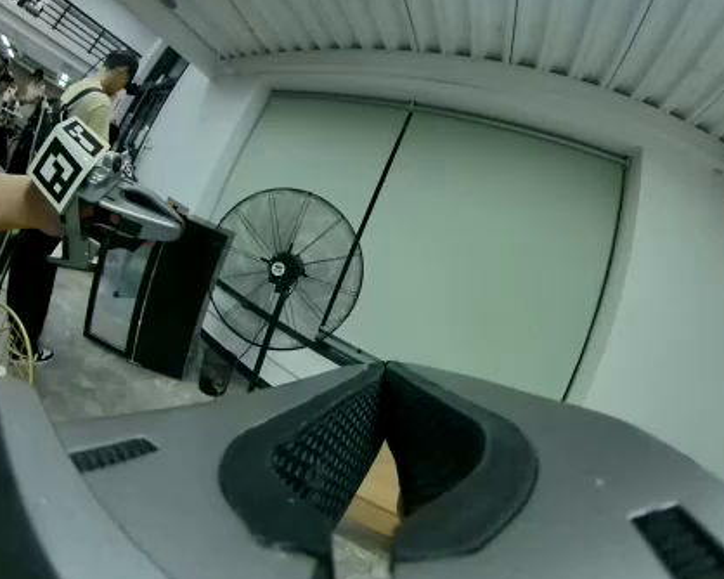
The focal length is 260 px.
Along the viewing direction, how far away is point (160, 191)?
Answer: Around 273.9 cm.
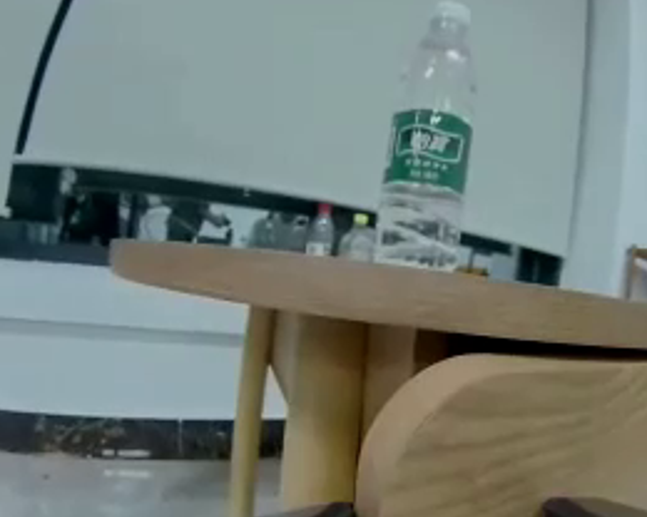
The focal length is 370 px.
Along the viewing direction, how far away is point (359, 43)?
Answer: Around 106.7 cm.
